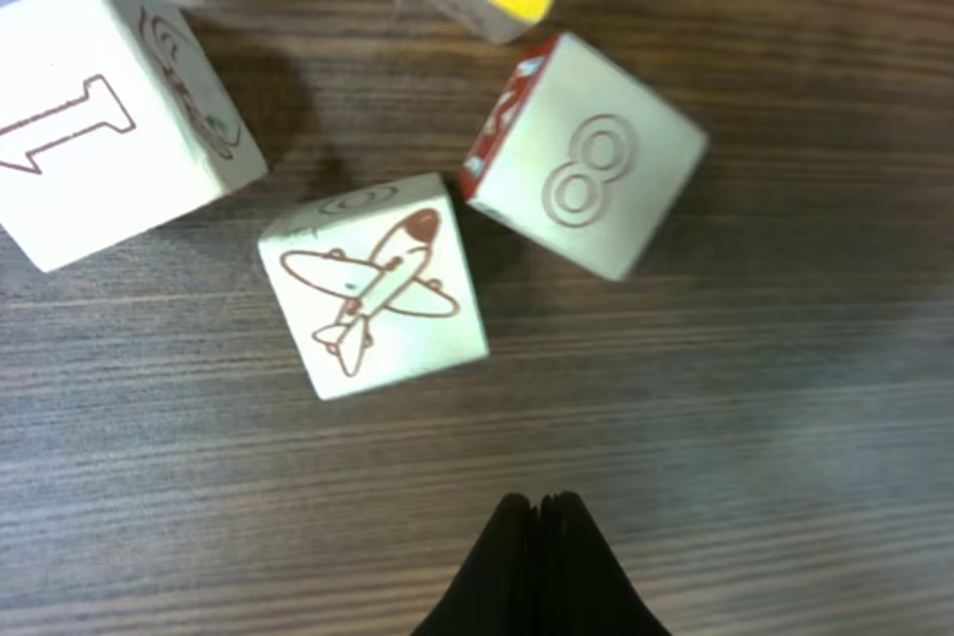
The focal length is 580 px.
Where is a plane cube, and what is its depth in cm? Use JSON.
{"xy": [361, 249], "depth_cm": 9.1}
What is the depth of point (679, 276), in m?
0.14
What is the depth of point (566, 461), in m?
0.15
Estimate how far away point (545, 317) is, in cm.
13.5
